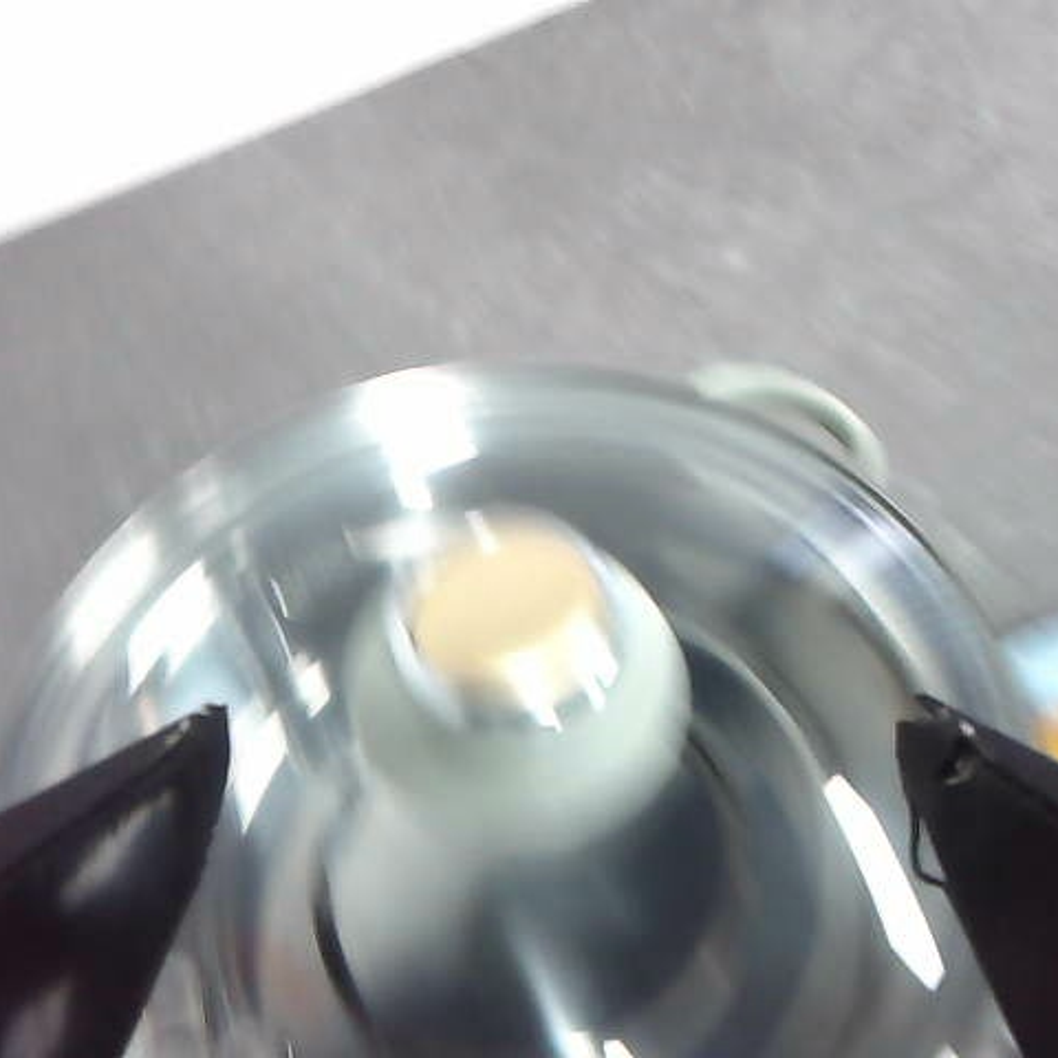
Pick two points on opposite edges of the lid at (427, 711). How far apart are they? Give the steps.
True size ≈ 24.6 cm
Endpoints: (23, 709), (1011, 714)
Size in the image = √((1011 − 23)² + (714 − 709)²) = 988 px
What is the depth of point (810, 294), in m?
0.528
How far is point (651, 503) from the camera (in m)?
0.304
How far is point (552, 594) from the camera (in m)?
0.198
